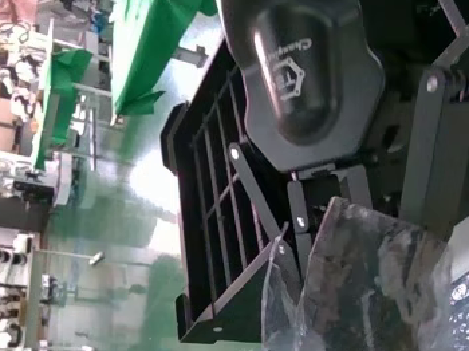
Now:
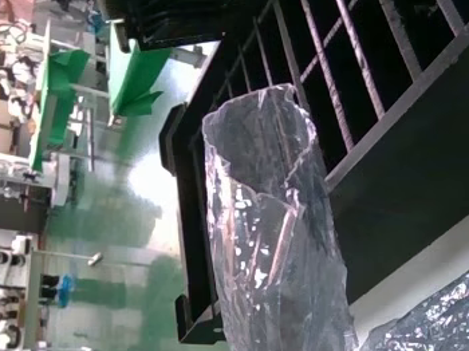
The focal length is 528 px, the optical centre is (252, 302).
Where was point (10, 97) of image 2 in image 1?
[12, 95]
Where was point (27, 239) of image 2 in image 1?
[29, 238]
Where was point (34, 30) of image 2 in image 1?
[37, 29]
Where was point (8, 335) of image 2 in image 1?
[9, 334]
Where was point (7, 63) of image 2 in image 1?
[10, 62]
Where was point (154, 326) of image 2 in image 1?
[155, 325]
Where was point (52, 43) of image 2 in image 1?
[55, 42]
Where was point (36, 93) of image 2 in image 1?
[39, 92]
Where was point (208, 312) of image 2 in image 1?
[208, 312]
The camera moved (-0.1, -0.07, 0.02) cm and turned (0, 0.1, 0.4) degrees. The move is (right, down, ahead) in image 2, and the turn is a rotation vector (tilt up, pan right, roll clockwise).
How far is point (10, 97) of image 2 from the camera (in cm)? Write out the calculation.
Match in image 1: (12, 95)
Lens distortion: small
Corrected for the turn = (12, 95) rotated by (0, -0.1, -0.4) degrees = (9, 97)
Shift in x = 9 - 10 = -1 px, too small to triangulate
Depth ≈ 577.7 cm
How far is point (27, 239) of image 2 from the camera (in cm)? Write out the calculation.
Match in image 1: (29, 238)
Lens distortion: small
Corrected for the turn = (29, 238) rotated by (0, -0.1, -0.4) degrees = (27, 240)
Shift in y = 240 - 239 = 1 px, too small to triangulate
Depth ≈ 463.5 cm
